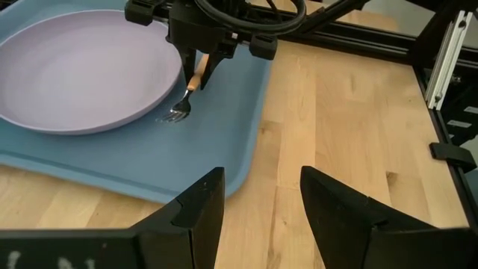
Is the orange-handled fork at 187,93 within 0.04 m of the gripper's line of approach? nope
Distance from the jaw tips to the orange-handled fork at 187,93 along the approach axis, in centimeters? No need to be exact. Still 23 cm.
